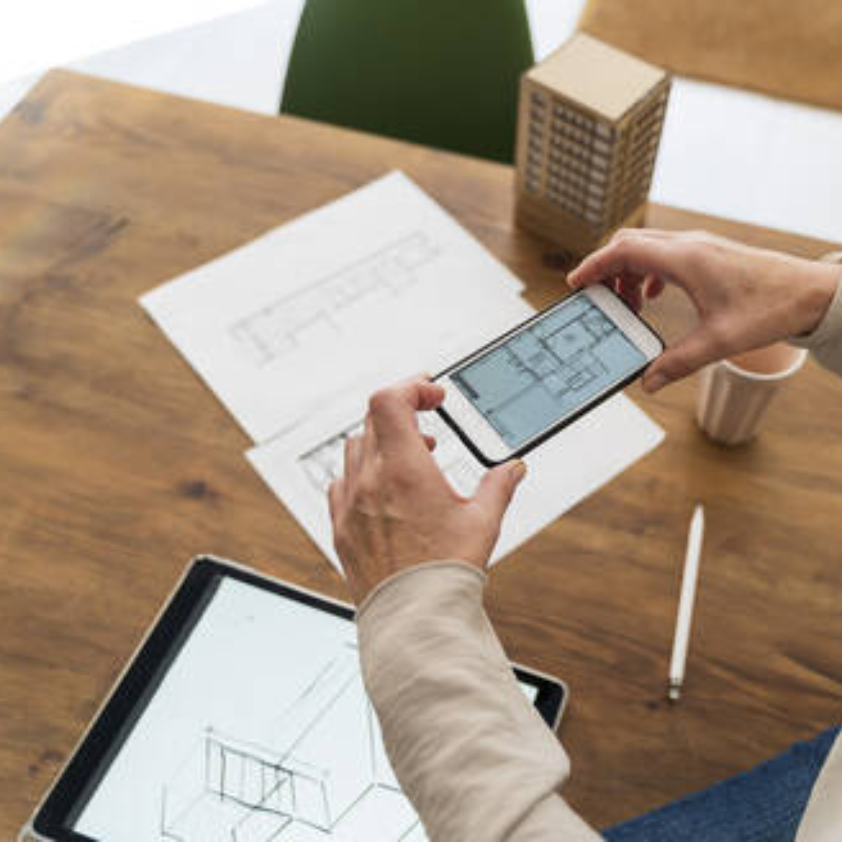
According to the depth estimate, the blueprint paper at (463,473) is 818 millimetres from the camera.
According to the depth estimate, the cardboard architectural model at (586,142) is 828 millimetres from the camera.
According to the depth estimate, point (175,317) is 871 millimetres from the camera.
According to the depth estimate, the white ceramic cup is 788 millimetres from the camera.
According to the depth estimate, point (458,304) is 892 millimetres from the camera.
